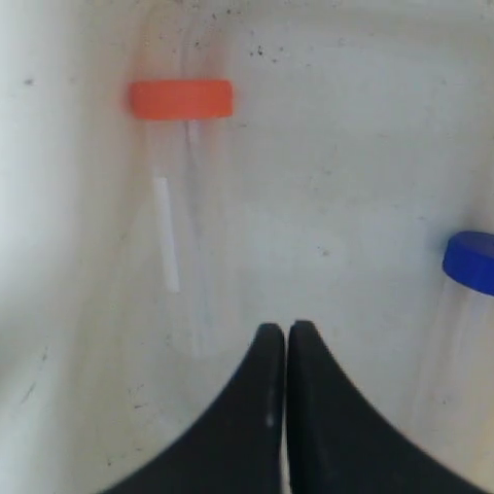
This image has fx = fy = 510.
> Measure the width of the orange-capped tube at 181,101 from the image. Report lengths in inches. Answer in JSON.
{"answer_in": 0.5}
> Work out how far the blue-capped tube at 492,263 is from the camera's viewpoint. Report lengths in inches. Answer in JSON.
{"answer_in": 7.1}
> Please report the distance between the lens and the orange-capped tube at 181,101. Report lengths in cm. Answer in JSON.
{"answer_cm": 17.0}
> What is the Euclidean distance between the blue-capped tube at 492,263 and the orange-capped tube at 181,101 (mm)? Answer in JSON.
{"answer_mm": 121}
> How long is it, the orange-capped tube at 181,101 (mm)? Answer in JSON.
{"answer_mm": 37}
